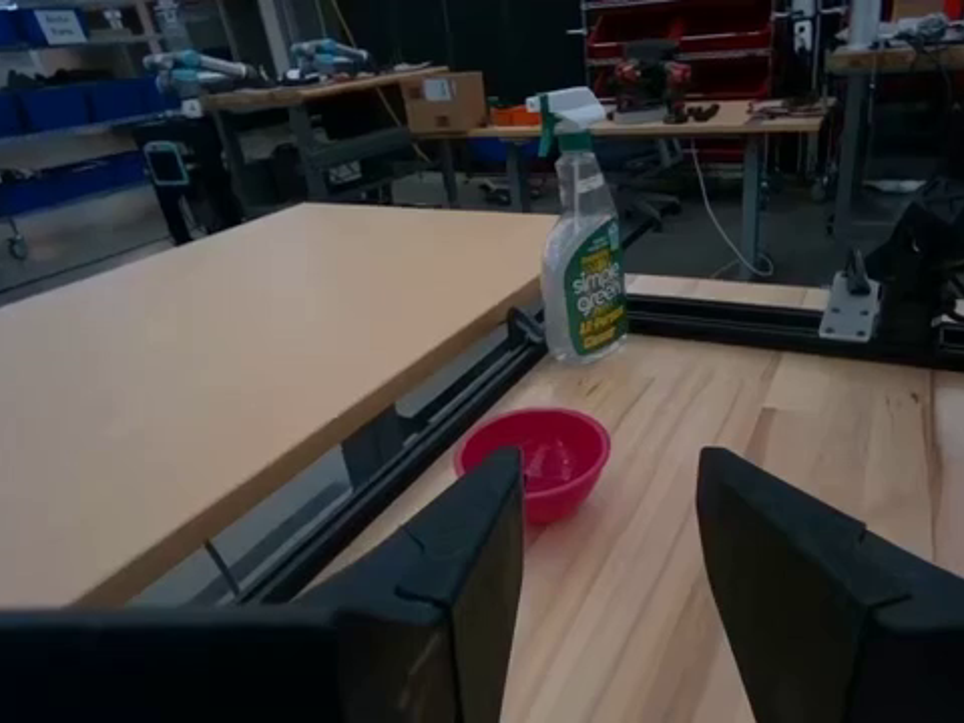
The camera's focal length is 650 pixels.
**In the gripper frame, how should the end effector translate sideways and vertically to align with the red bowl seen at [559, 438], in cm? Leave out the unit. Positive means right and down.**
(-1.8, 18.3)

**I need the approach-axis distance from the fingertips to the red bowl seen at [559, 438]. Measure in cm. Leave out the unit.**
38.8

